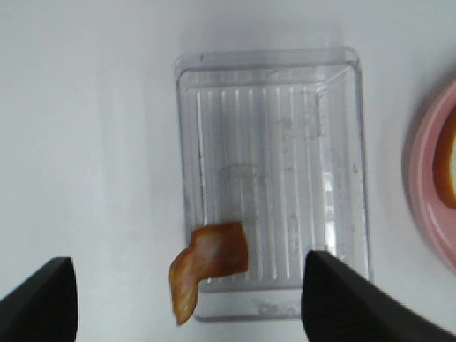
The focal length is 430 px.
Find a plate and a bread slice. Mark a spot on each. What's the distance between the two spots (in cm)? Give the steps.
Plate: pixel (444, 224), depth ≈ 36.0 cm
Bread slice: pixel (452, 158), depth ≈ 34.1 cm
Difference across the image ≈ 5.4 cm
Depth difference = 36.0 - 34.1 = 1.9 cm
Distance = √(difference across the image² + depth difference²) = √(5.4² + 1.9²) = 5.7 cm
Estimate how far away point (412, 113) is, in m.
0.363
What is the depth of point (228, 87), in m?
0.358
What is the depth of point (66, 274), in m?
0.109
